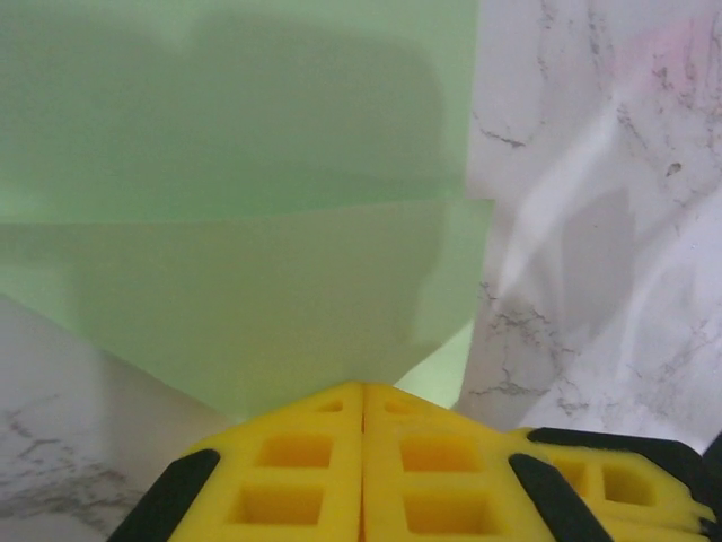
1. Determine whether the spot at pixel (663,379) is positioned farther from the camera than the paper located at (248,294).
yes
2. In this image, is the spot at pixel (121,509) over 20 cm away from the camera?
no
